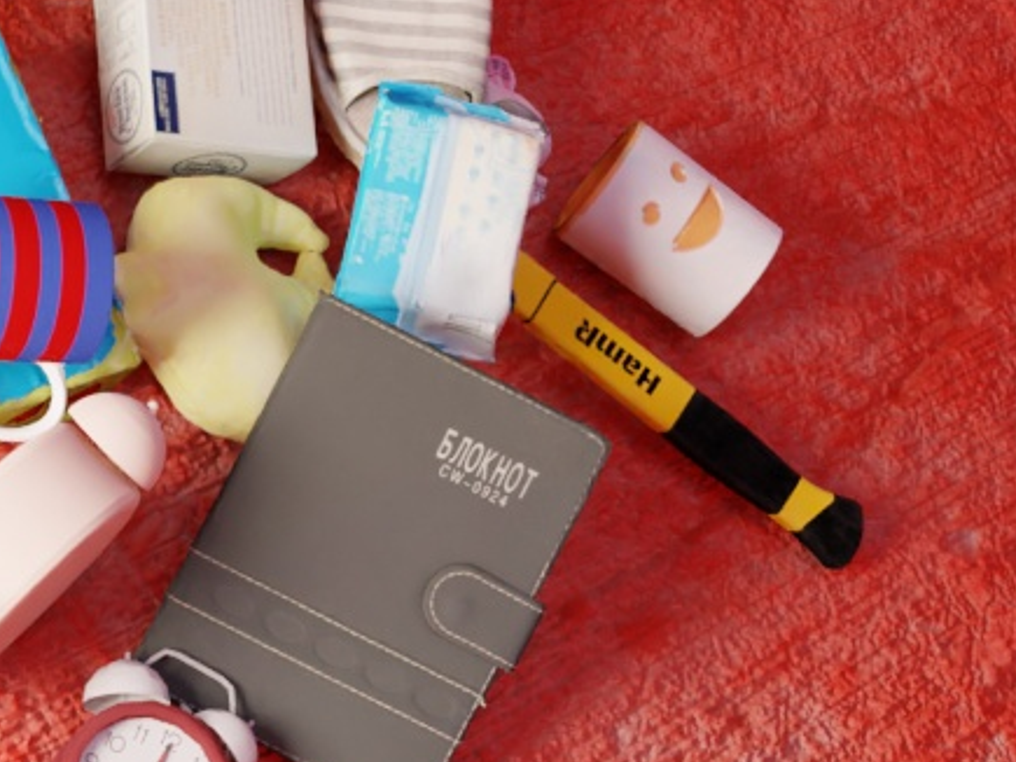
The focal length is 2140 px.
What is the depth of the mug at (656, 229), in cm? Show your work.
Endpoints: (589, 172), (748, 294)
Physical size ≈ 11.6 cm
Size in the image = sqrt((748 - 589)^2 + (294 - 172)^2) = 200 px
Depth = focal length * physical size / size in the image = 2140 * 11.6 / 200 = 124.1 cm
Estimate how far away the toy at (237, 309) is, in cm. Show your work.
Endpoints: (297, 206), (182, 416)
Physical size ≈ 12.5 cm
Size in the image = sqrt((297 - 182)^2 + (416 - 206)^2) = 239 px
Depth = focal length * physical size / size in the image = 2140 * 12.5 / 239 = 111.9 cm
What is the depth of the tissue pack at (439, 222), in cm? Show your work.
Endpoints: (464, 100), (413, 337)
Physical size ≈ 12.6 cm
Size in the image = sqrt((464 - 413)^2 + (337 - 100)^2) = 242 px
Depth = focal length * physical size / size in the image = 2140 * 12.6 / 242 = 111.4 cm
